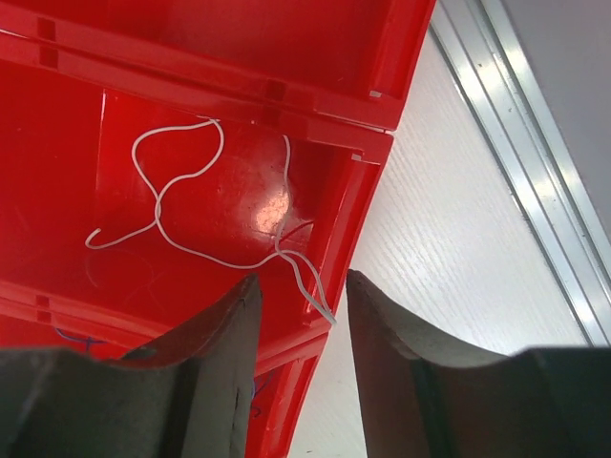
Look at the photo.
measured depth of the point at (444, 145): 213 mm
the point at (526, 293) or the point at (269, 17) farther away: The point at (526, 293)
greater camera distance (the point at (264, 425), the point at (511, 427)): The point at (264, 425)
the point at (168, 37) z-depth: 205 mm
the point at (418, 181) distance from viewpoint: 221 mm
